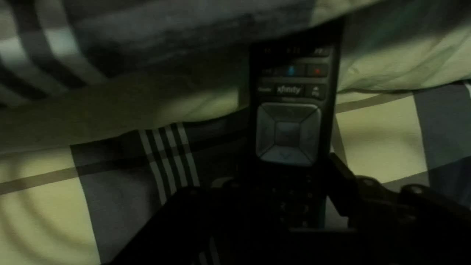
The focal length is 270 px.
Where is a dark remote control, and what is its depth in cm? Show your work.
Location: (295, 60)
Opposite edges: (250, 117), (332, 125)
Span in pixels = sqrt((332 - 250)**2 + (125 - 117)**2) = 82 px
True span ~ 4.1 cm
Distance from the camera = focal length * true span / span in pixels = 270 * 4.1 / 82 = 13.5 cm
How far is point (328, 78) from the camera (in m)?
0.128
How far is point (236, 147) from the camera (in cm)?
24.1
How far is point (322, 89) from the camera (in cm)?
13.0
